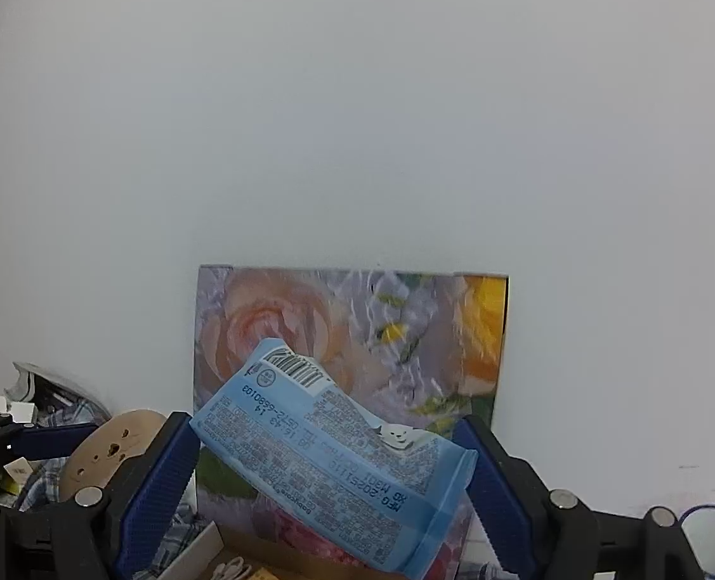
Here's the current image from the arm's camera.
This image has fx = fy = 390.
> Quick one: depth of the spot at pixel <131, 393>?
The camera is 46.7 centimeters from the spot at pixel <131, 393>.
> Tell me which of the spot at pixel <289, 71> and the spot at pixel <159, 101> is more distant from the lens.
The spot at pixel <159, 101> is farther.
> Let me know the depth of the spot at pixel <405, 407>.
About 29.7 centimeters from the camera.
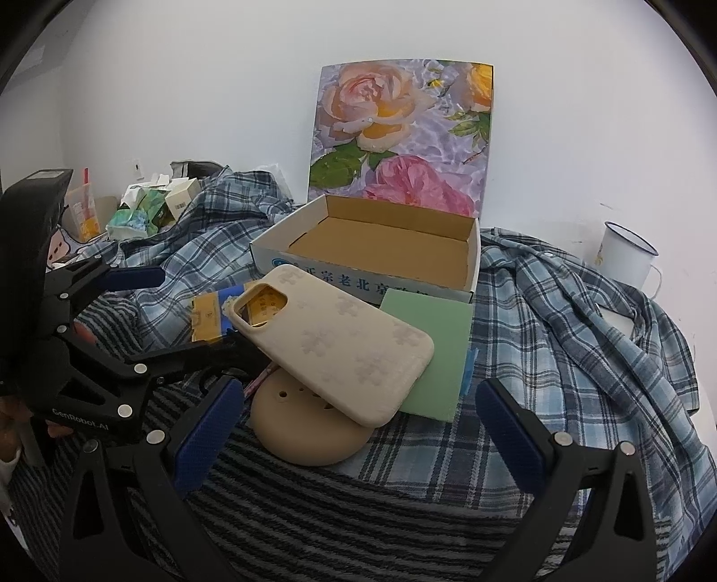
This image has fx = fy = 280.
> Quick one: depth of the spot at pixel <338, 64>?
The camera is 35.5 centimeters from the spot at pixel <338, 64>.
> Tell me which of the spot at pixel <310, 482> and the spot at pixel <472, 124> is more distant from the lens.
The spot at pixel <472, 124> is farther.
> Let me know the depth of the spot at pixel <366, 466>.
About 14.2 centimeters from the camera.
